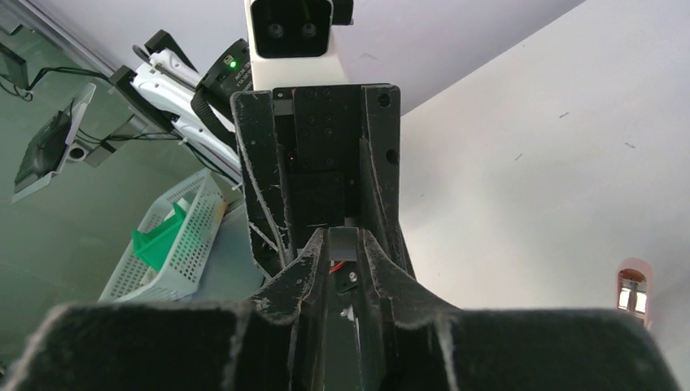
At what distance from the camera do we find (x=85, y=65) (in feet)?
2.169

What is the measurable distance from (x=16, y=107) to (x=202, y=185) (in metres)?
0.426

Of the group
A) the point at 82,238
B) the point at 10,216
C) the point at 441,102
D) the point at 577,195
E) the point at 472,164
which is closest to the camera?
the point at 577,195

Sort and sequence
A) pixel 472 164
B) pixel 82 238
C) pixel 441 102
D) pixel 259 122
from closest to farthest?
1. pixel 259 122
2. pixel 472 164
3. pixel 441 102
4. pixel 82 238

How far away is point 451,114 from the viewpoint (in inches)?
25.09

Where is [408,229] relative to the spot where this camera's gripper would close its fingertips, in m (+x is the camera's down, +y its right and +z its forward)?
(0.034, 0.093, 0.384)

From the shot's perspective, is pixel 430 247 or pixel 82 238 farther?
pixel 82 238

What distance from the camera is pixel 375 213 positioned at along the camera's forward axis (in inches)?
7.18

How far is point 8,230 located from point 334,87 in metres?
1.778

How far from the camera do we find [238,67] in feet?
0.844

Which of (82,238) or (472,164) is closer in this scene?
(472,164)

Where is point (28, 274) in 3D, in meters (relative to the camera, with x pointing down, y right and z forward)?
(0.339, -1.388, 1.505)

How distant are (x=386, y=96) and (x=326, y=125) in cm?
3.8

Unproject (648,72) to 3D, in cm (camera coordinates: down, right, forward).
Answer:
(-16.1, 39.3, 45.3)

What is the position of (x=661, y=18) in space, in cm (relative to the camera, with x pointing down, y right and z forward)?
(-25.2, 44.4, 49.3)

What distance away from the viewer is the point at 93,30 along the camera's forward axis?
2.065ft

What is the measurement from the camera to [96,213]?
141.2 cm

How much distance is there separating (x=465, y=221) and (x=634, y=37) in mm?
365

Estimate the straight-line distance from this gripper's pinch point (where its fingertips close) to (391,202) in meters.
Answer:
0.043

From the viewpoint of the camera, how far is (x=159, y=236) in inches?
30.36

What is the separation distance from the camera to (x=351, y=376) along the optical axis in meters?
0.435

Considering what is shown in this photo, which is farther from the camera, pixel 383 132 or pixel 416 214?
pixel 416 214

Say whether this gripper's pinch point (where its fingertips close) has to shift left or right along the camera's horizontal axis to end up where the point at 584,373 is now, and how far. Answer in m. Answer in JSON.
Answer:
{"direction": "right", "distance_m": 0.023}

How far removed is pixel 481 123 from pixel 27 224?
1.702m

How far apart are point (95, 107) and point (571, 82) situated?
0.890m

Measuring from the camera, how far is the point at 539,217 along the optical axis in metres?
0.423

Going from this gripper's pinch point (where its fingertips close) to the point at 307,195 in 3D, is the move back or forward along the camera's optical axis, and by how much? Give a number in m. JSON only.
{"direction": "forward", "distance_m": 0.064}
